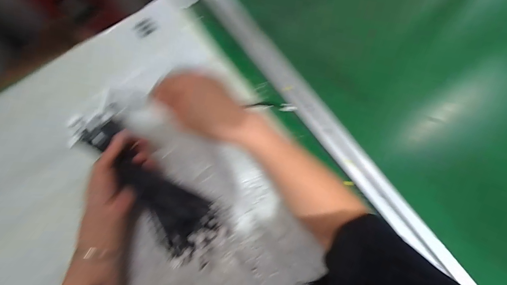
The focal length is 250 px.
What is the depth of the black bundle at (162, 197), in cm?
36.9
